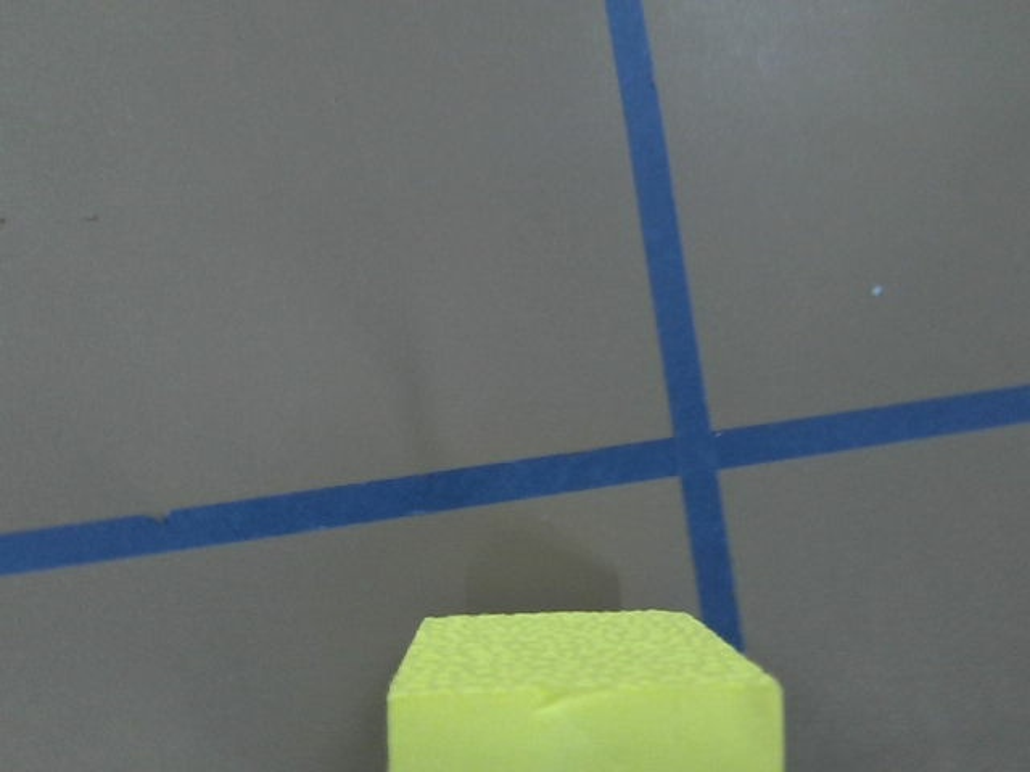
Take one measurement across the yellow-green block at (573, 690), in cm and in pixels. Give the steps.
Physical size ≈ 6.1 cm
Opposite edges: (388, 690), (781, 690)
Size in the image = 781 - 388 = 393 px
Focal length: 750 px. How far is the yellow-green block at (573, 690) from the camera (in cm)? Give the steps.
Distance from the camera = focal length · physical size / size in the image = 750 · 6.1 / 393 = 11.6 cm
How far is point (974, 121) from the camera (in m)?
0.210
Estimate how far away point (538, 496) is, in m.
0.191
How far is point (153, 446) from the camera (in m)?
0.186
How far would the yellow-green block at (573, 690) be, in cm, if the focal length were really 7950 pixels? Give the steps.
Distance from the camera = focal length · physical size / size in the image = 7950 · 6.1 / 393 = 123.4 cm
